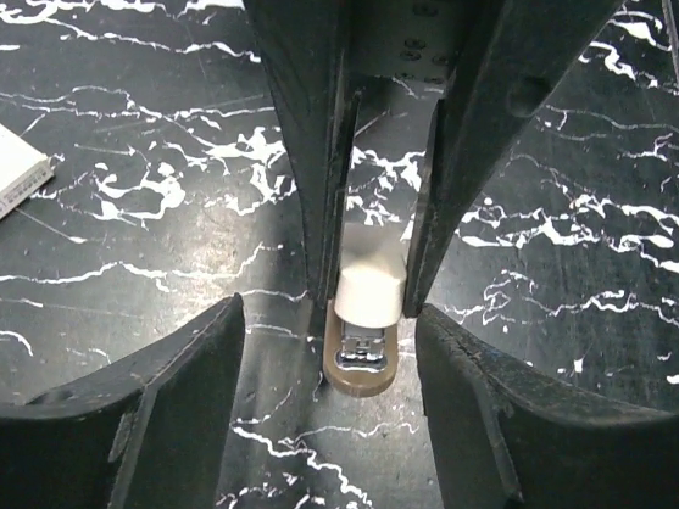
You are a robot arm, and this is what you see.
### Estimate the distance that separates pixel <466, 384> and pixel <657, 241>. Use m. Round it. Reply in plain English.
As the crow flies, pixel <466, 384> to pixel <657, 241> is 0.26 metres.

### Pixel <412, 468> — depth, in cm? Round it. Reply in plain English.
Relative to the camera, pixel <412, 468> sits at a depth of 22 centimetres.

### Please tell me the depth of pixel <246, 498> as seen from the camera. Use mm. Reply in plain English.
Seen from the camera, pixel <246, 498> lies at a depth of 200 millimetres.

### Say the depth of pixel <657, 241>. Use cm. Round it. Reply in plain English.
The camera sees pixel <657, 241> at a depth of 28 centimetres.

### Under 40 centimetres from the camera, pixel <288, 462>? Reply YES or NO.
YES

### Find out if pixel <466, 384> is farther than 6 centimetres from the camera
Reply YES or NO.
YES

